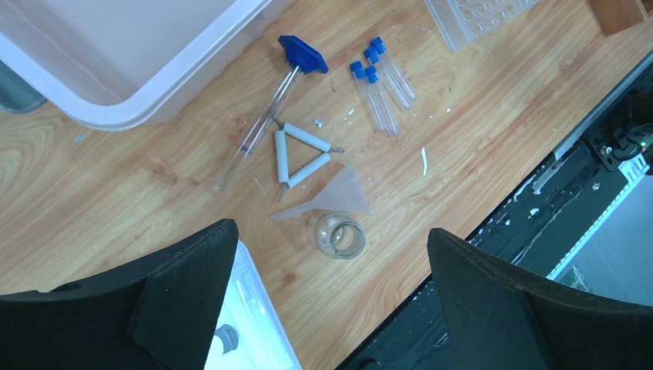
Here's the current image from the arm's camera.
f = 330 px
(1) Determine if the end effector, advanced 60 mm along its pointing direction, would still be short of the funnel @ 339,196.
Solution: Yes
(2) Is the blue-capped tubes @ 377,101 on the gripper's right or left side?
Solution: right
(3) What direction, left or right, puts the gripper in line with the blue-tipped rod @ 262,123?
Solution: I'd say left.
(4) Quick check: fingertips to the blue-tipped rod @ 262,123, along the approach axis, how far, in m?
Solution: Roughly 0.196 m ahead of the tips.
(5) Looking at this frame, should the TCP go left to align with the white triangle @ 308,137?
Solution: Yes
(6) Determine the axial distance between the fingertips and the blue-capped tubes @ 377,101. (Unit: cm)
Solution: Looks like 24.2 cm.
